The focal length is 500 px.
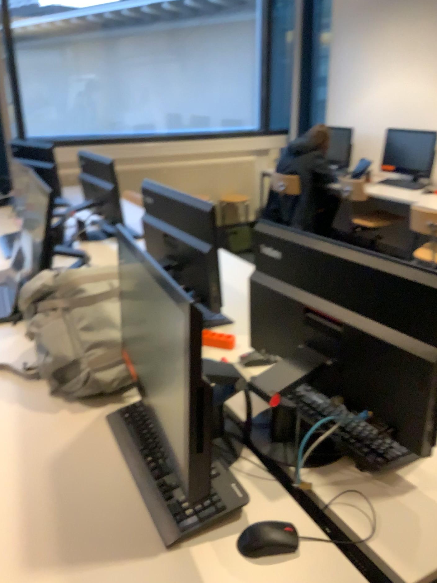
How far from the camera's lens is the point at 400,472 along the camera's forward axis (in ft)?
3.62

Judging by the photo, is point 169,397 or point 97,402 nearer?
point 169,397

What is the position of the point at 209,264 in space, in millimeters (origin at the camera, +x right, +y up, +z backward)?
(-31, 91, -1700)

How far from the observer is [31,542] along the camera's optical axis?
0.94 meters

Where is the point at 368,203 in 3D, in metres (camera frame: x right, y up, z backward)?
(1.33, 0.78, -4.46)

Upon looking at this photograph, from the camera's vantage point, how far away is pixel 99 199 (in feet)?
9.46

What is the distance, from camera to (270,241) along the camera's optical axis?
4.18 feet

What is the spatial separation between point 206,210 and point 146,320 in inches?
28.7

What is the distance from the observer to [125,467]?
1124 mm

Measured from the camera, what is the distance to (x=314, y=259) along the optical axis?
1.16m

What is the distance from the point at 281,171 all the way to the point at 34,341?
3.77 meters

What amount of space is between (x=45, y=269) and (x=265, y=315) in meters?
1.15

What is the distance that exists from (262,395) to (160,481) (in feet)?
0.98

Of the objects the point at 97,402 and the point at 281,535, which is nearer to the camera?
the point at 281,535

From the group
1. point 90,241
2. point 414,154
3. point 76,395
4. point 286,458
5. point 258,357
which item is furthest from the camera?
point 414,154

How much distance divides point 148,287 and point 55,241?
1.83 meters

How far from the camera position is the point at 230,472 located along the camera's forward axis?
1.08 metres

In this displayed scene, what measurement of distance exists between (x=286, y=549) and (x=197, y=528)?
0.55 feet

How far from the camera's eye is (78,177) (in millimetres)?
2910

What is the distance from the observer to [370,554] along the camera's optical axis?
970mm

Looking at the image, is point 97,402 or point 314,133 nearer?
point 97,402

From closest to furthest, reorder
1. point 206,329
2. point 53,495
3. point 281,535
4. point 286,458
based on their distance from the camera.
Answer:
1. point 281,535
2. point 53,495
3. point 286,458
4. point 206,329

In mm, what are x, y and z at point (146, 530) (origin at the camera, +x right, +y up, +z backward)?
(-136, -450, -951)
